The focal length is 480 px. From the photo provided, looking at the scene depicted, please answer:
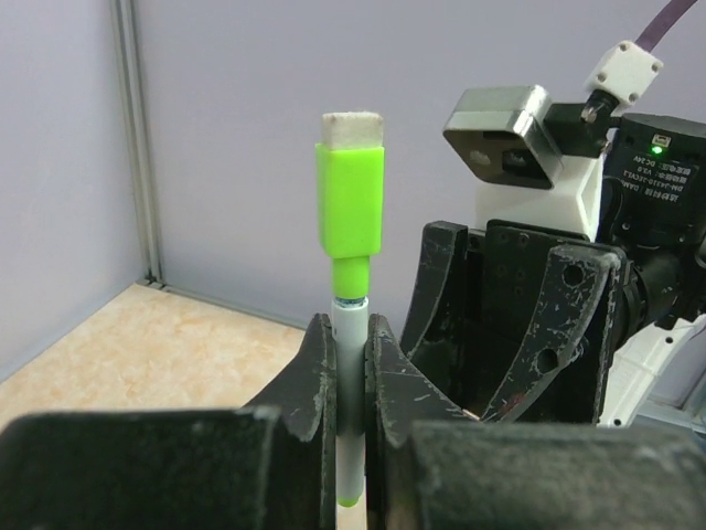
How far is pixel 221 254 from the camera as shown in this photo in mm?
938

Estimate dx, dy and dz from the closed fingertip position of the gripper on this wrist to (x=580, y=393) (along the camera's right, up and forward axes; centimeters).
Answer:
(9.0, -3.2, 3.8)

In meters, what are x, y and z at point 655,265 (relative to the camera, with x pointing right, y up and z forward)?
(0.159, 0.000, 0.248)

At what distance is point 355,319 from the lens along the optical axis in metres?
0.12

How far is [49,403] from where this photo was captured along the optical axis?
0.67m

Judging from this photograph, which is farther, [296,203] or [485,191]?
[296,203]

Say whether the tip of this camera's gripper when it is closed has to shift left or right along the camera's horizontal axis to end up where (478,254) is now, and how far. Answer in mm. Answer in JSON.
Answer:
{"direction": "right", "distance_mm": 59}

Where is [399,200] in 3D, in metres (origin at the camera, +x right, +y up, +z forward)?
(0.076, 0.105, 0.779)

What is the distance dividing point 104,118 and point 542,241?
31.58 inches

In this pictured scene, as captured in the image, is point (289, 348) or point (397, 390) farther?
point (289, 348)

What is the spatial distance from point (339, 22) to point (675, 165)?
0.58m

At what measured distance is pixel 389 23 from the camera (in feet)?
2.17

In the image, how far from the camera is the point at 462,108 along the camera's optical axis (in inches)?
8.02

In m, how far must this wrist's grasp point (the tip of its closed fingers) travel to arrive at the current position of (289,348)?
0.69

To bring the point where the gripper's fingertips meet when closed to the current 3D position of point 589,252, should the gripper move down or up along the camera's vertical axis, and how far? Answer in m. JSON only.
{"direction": "up", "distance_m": 0.024}

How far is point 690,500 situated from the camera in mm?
31

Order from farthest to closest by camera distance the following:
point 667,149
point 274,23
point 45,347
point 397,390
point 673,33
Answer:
point 45,347, point 274,23, point 673,33, point 667,149, point 397,390

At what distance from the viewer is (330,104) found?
2.426 ft

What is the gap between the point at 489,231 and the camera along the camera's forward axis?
0.706 feet

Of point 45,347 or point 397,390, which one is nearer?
point 397,390

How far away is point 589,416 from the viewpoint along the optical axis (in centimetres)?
18.7

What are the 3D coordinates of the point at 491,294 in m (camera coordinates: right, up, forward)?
(0.064, -0.013, 0.219)

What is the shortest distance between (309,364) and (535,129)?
134 millimetres

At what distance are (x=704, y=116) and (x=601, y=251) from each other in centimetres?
58.2

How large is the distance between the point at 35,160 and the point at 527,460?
813 millimetres

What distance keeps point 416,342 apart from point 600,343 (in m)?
0.07

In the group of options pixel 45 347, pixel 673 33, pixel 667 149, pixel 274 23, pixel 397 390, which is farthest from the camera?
pixel 45 347
